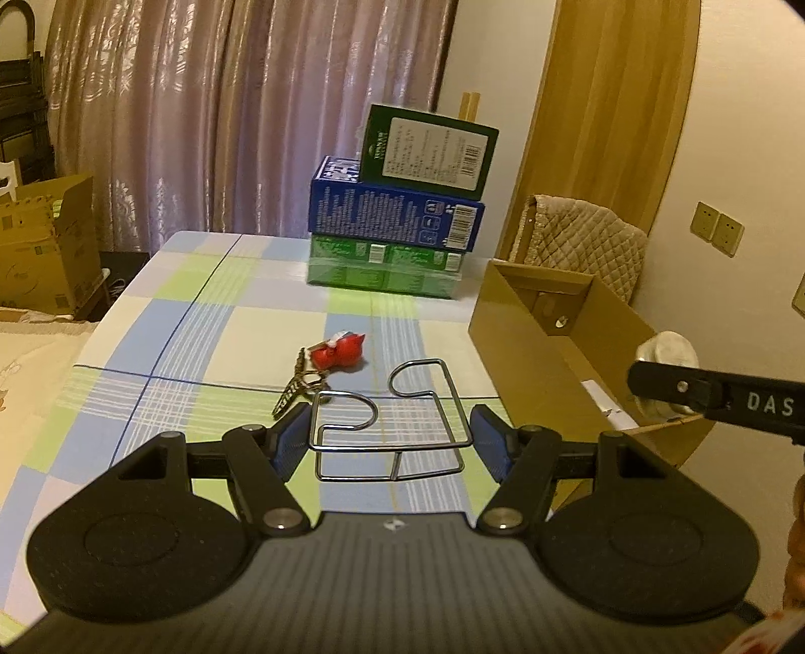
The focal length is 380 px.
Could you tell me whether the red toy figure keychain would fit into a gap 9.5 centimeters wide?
Yep

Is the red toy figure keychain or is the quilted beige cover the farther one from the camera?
The quilted beige cover

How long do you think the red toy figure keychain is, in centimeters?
About 6.7 centimeters

